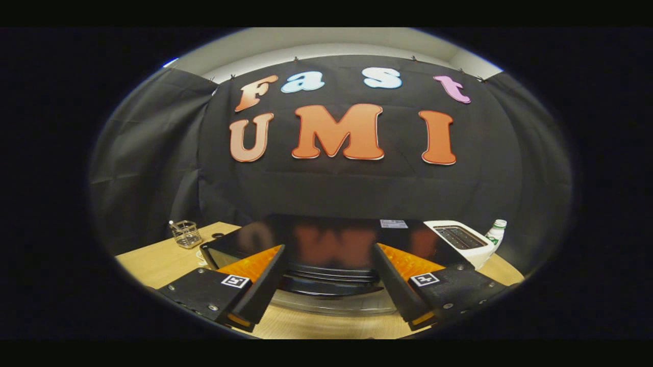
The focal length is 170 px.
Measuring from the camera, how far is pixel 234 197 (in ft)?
2.76

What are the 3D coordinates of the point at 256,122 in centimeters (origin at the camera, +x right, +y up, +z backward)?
(-36.5, 38.1, -69.8)

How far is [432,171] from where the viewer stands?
1.921 feet

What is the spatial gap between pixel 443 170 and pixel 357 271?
0.64 metres

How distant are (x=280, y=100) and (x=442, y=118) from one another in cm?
73.5

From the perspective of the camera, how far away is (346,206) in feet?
2.26

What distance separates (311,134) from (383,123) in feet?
0.99

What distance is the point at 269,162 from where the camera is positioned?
730 millimetres

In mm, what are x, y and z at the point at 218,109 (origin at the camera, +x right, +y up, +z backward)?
(-682, 563, -721)

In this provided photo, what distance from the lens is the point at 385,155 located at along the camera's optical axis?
2.020 feet

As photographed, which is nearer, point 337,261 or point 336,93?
point 337,261

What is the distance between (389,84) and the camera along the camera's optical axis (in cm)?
54.2

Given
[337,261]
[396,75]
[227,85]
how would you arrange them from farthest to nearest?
[227,85] > [396,75] > [337,261]

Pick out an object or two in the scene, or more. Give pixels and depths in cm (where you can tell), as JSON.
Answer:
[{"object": "bottle", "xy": [495, 232]}, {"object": "curved handle bar", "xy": [329, 285], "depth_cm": 13.7}, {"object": "wooden table", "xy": [153, 265]}, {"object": "toaster oven", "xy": [331, 239]}, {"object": "wire basket", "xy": [185, 234]}, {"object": "white appliance", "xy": [461, 241], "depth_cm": 29.3}]

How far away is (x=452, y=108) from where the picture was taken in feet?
1.64

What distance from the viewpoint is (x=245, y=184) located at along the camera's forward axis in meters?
0.80

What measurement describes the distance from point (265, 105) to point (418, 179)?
2.644 feet
